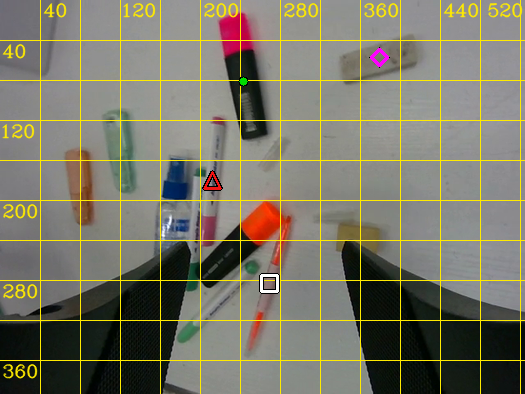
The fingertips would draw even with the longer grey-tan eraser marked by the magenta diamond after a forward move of six inches.
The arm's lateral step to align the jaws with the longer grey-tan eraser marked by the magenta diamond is three inches to the right.
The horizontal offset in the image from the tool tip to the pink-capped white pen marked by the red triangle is two inches to the left.
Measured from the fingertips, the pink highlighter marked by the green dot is seven inches away.
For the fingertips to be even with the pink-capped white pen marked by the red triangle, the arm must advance five inches.
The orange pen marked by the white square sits six inches from the gripper's fingertips.
